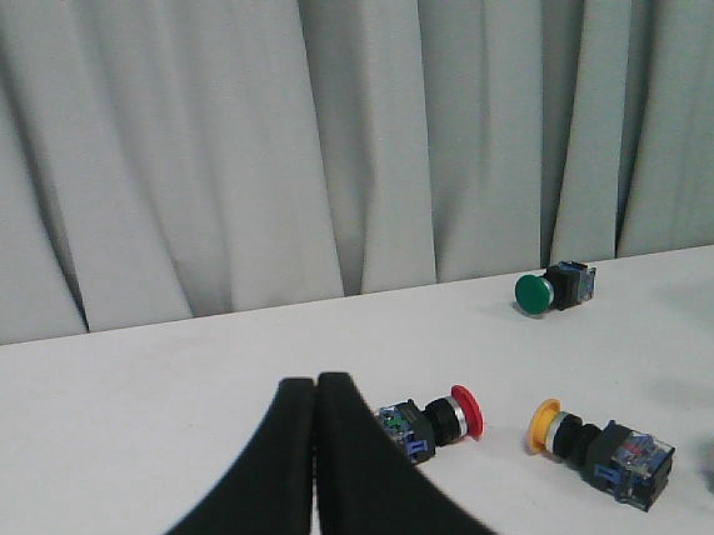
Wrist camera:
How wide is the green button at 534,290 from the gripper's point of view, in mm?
Close to 34 mm.

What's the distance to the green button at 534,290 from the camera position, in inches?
Roughly 22.4 in.

